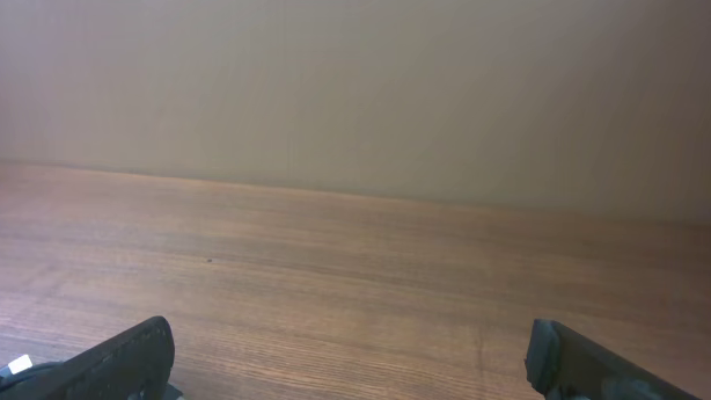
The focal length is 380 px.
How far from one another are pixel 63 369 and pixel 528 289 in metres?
0.44

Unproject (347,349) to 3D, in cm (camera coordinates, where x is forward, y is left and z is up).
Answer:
(33.4, 0.7, -13.3)

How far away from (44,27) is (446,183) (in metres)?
0.72

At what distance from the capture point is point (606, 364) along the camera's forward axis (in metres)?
0.07

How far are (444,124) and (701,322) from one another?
382 millimetres

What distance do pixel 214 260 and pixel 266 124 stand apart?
268 mm

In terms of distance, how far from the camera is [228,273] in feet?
1.42

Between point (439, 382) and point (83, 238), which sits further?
point (83, 238)

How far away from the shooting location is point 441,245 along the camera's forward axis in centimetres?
50.1

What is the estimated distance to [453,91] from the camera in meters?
0.56

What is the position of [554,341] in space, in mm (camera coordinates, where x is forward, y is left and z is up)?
(85, -45, -32)

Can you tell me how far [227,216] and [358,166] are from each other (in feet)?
0.74

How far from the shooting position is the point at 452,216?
1.893ft

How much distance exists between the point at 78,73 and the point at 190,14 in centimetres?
24.9

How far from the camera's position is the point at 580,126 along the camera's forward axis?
0.55 m

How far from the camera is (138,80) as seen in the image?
63.7 cm

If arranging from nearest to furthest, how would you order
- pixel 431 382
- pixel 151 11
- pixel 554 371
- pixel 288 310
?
pixel 554 371, pixel 431 382, pixel 288 310, pixel 151 11

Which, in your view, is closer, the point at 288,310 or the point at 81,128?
the point at 288,310

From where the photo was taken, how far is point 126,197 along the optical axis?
60.9 centimetres

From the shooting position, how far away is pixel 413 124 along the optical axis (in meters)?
0.59

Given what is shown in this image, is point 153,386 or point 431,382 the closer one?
point 153,386

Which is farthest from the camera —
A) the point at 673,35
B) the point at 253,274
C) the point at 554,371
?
the point at 673,35

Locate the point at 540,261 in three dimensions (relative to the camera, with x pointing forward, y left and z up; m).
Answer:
(0.468, -0.232, -0.077)
